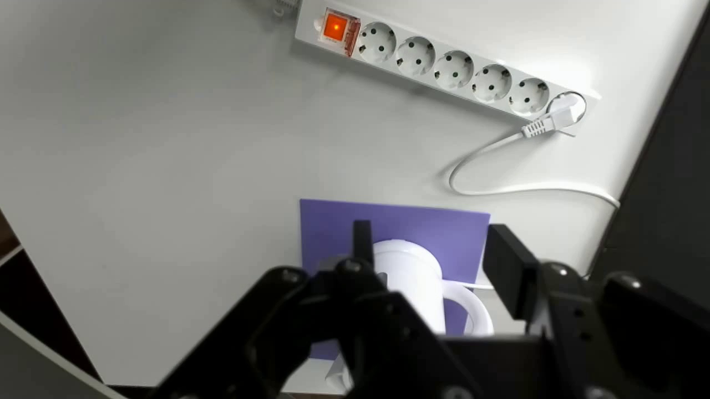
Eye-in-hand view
Q1. Where along the depth axis is the spot at 569,160, counting from the camera?
A1. It's about 502 mm away.

Q2. So how far away from us is the purple mat at pixel 333,221 in this picture? It may not be in the frame, in which case answer "none".
A2. Its depth is about 574 mm.

Q3. Tell me the distance from the camera to the spot at 250,145.
A3. That's 529 mm.

Q4. quick q: the white plug at pixel 563,113 under 1000 mm from the cam? Reply YES or NO. It may not be in the frame, in which case answer "none".
A4. YES.

